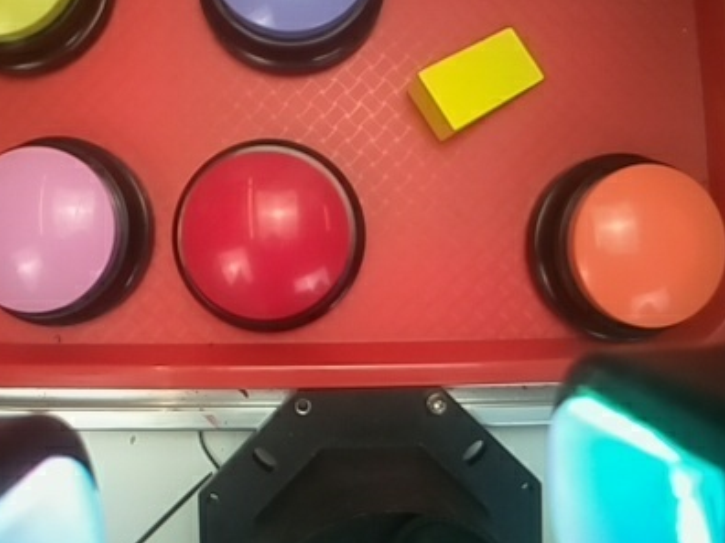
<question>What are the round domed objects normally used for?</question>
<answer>being pressed</answer>
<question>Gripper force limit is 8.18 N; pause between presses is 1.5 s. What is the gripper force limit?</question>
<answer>8.18 N</answer>
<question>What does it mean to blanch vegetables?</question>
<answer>boil briefly, then cool quickly</answer>
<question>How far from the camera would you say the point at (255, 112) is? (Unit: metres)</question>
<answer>0.280 metres</answer>
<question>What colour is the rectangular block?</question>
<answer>yellow</answer>
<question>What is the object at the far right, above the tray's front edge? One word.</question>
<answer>button</answer>
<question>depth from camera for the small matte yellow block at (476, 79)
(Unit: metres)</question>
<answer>0.270 metres</answer>
